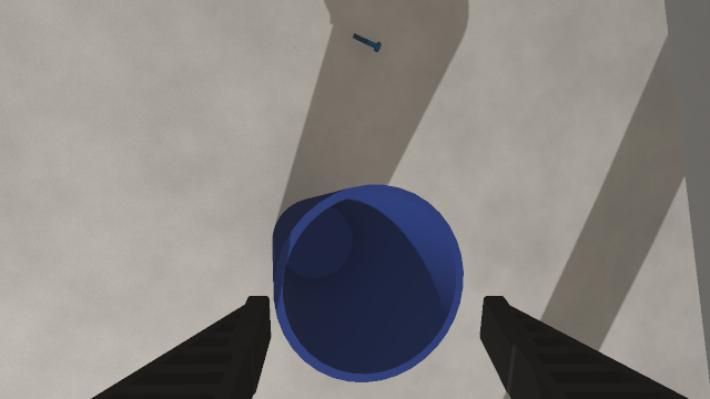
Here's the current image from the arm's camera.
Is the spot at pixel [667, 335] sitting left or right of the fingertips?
right
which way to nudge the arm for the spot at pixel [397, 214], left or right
right
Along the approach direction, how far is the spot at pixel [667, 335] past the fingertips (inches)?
6.3
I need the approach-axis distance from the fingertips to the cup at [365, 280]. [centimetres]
7.8
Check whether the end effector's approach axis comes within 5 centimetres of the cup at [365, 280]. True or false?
true
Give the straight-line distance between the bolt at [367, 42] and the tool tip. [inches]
6.5
